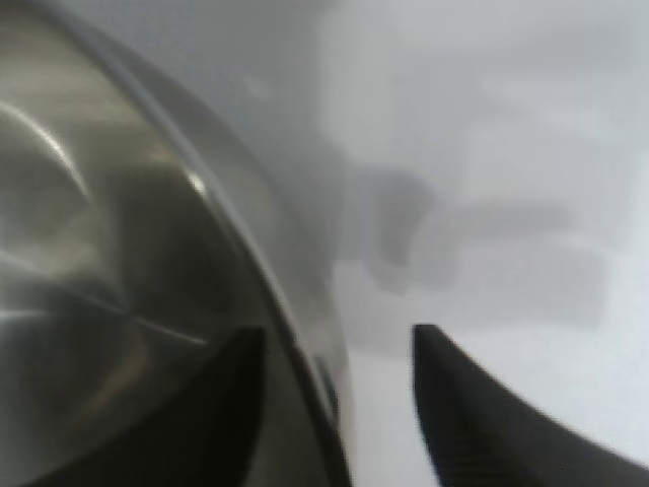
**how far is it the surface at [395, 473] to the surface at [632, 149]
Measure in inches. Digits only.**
5.2

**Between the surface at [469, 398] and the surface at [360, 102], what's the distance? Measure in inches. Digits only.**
4.3

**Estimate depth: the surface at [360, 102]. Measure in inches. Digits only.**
6.6

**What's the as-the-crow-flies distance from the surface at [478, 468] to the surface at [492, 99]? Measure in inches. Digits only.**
4.5

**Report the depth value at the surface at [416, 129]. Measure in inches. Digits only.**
6.5

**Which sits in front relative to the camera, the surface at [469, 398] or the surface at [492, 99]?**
surface at [469, 398]

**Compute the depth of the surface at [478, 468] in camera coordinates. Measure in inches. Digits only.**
3.0

